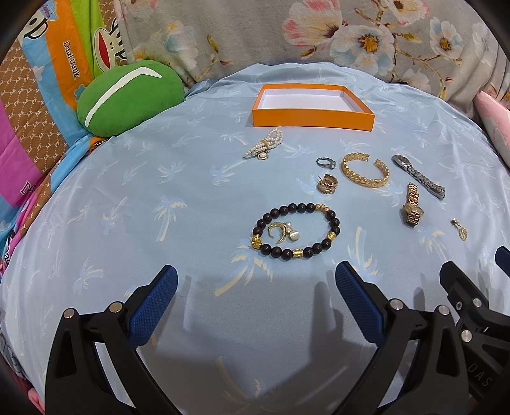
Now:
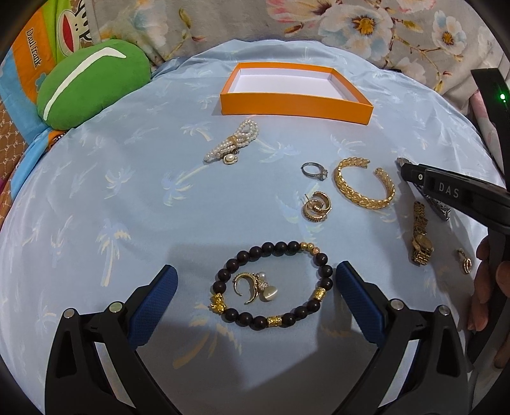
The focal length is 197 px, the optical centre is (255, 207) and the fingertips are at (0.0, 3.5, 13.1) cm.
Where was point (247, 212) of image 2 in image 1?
[276, 188]
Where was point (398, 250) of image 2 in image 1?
[393, 215]
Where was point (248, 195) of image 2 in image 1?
[277, 178]
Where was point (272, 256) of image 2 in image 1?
[296, 213]
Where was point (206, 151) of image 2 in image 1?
[244, 151]
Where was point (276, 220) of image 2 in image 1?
[297, 192]
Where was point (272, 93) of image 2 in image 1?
[293, 108]
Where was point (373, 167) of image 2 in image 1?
[373, 159]
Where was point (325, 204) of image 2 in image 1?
[334, 182]
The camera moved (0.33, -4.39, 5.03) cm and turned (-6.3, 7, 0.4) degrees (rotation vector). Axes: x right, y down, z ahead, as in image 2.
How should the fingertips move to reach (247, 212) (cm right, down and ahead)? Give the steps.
Match in image 1: (276, 188)
Lens distortion: small
With the camera's turn undone = (276, 188) rotated by (6.3, -7, -0.4) degrees = (252, 166)
Parallax in y = 166 − 212 = -46 px
Pixels from centre = 166 − 207 = -41 px
Depth = (focal length × move down − pixels from centre × move ahead) / parallax = (197 × (-4.39) − (-41) × 5.03) / (-46) = (-864.83 − (-206.23)) / (-46) = -658.6 / (-46) = 14.3 cm
Right of the camera = (x − centre x) × depth / focal length = (247 − 255) × 14.3 / 197 = -0.6 cm
Down from the camera = (y − centre y) × depth / focal length = (212 − 207) × 14.3 / 197 = 0.4 cm
Offset = (right, down, depth) − fingertips = (-0.6, 0.4, 14.3) − (0.0, 3.5, 13.1) = (-0.6, -3.1, 1.2) cm
Between the fingers? no
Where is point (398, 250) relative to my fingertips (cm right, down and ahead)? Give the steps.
Match in image 1: (393, 215)
Lens distortion: too large to triangulate
Depth ≈ 11.7 cm
Right of the camera ≈ 10.9 cm
Down from the camera ≈ 3.3 cm
Offset = (right, down, depth) − fingertips = (10.9, 3.3, 11.7) − (0.0, 3.5, 13.1) = (10.9, -0.2, -1.4) cm
Between the fingers? no
